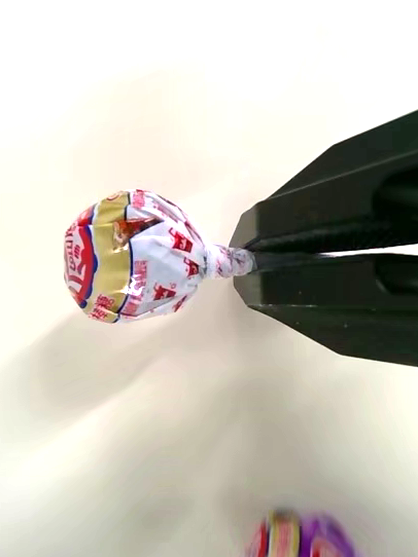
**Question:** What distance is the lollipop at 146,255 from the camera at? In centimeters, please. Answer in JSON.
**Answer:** {"answer_cm": 7.2}

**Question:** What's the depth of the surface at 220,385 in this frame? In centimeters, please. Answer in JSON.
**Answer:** {"answer_cm": 10.8}

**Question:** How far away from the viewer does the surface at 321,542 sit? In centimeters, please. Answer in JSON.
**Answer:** {"answer_cm": 9.2}

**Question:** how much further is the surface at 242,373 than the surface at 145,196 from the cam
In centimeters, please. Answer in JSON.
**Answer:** {"answer_cm": 2.8}

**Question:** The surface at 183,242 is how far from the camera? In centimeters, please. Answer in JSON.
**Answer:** {"answer_cm": 7.7}

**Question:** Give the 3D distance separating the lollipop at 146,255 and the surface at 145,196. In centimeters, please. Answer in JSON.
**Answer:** {"answer_cm": 1.4}

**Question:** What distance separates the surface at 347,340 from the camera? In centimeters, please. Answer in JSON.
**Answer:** {"answer_cm": 6.6}

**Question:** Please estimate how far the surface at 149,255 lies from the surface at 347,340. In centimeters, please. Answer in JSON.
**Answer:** {"answer_cm": 3.7}

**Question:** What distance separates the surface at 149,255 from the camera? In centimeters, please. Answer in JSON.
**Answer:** {"answer_cm": 7.2}

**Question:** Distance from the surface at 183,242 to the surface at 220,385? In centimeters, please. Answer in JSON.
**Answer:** {"answer_cm": 4.7}

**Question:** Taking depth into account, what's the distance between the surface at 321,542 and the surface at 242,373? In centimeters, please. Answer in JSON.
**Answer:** {"answer_cm": 4.3}

